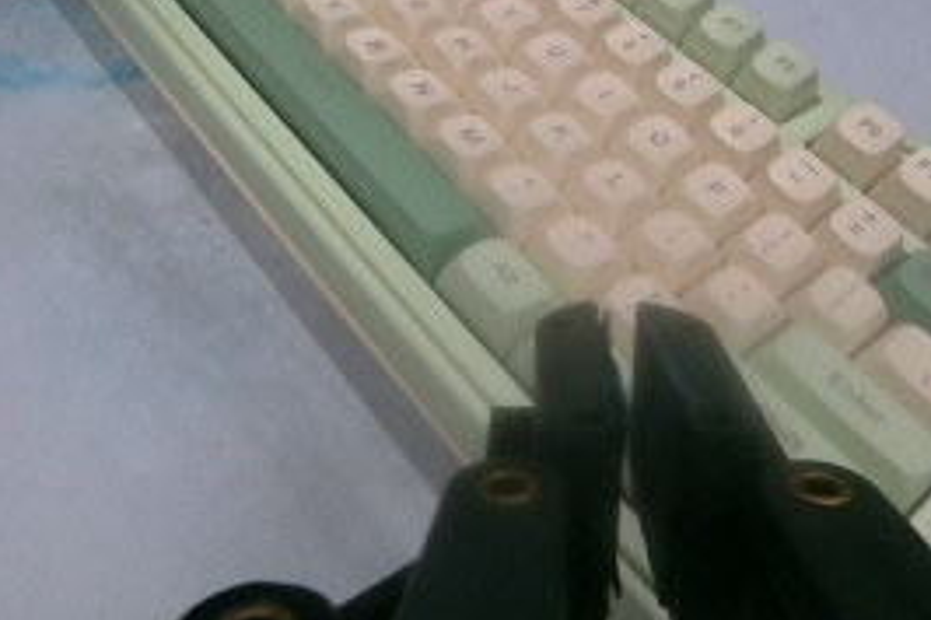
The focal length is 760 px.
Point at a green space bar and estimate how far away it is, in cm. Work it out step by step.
Pixel: (383, 169)
Endpoints: (295, 132), (349, 82)
Span in the image = √((349 − 295)² + (132 − 82)²) = 74 px
True span ≈ 1.7 cm
Depth = focal length × true span ÷ span in the image = 760 × 1.7 ÷ 74 = 17.5 cm
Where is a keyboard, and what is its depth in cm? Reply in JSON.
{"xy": [523, 131], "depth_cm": 17.6}
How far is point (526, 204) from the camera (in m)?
0.16
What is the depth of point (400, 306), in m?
0.15
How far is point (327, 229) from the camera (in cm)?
16.1
